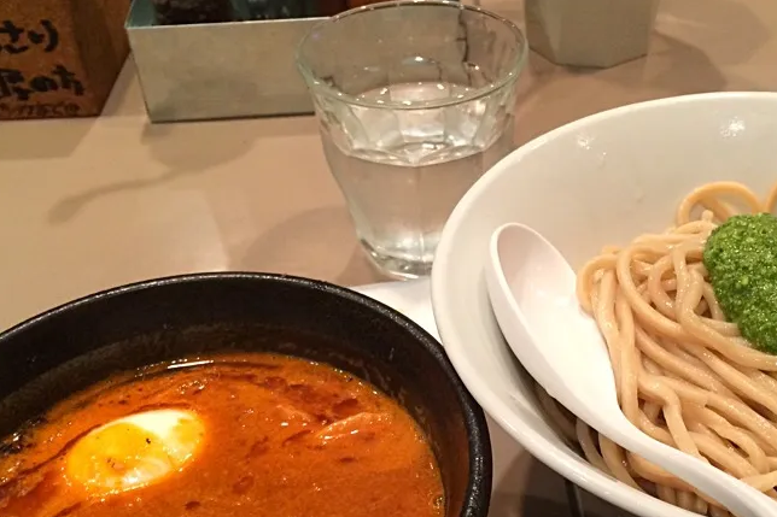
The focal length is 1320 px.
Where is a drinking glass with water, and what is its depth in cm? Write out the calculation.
Location: (412, 116)
Edges: (387, 275), (428, 0)
Apparent span = sqrt((428 - 387)**2 + (275 - 0)**2) = 278 px
Actual span ~ 10.5 cm
Depth = focal length * actual span / apparent span = 1320 * 10.5 / 278 = 49.9 cm
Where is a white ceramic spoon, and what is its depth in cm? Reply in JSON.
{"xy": [595, 404], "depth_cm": 36.2}
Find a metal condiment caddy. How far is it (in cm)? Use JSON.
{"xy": [229, 60], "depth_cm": 58.0}
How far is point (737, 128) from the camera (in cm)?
43.2
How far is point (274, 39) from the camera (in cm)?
57.4
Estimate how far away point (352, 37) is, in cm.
53.2
